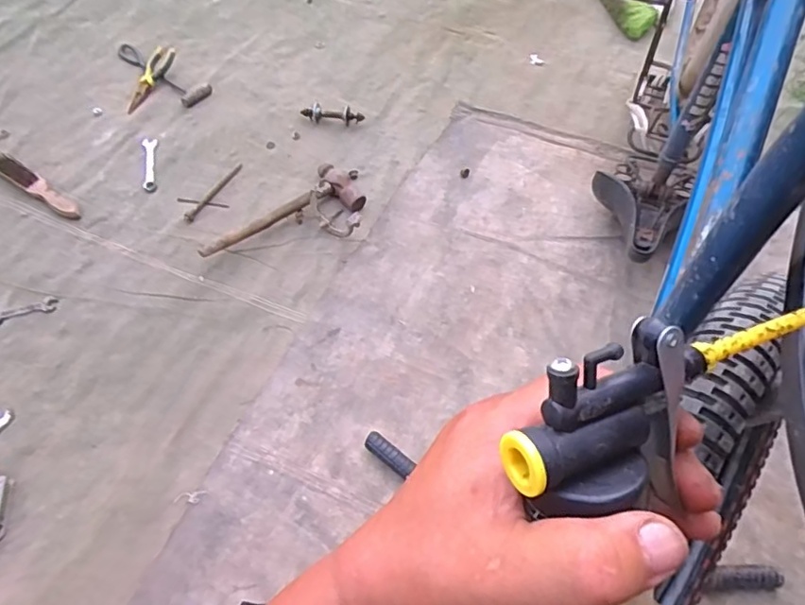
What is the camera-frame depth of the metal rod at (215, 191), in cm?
111.8
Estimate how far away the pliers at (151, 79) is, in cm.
125.6
